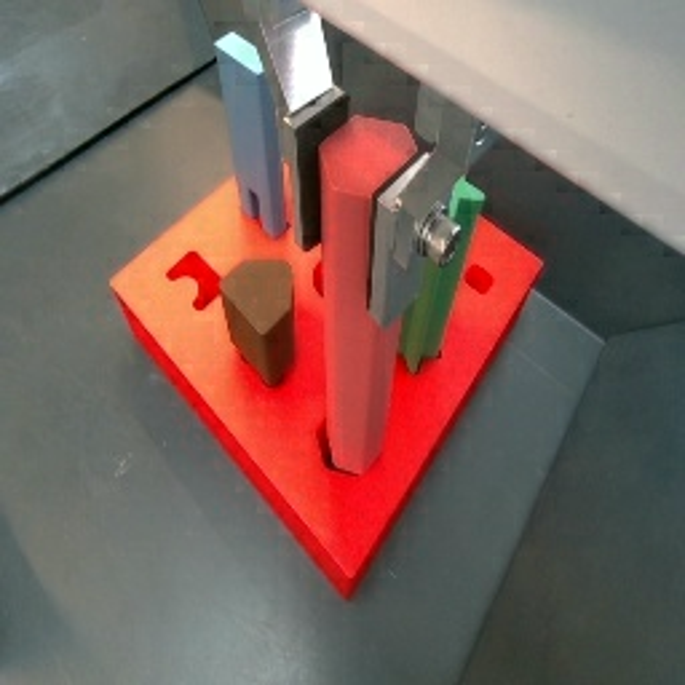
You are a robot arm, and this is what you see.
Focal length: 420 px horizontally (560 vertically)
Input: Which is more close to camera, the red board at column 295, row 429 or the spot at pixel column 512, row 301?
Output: red board at column 295, row 429
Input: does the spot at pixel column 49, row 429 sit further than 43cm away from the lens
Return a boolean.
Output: false
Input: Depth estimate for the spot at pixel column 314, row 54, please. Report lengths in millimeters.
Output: 128
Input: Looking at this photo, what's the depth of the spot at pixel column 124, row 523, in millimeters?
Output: 275
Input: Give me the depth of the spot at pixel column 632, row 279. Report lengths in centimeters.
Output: 31.7
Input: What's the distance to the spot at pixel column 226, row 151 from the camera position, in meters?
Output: 0.446
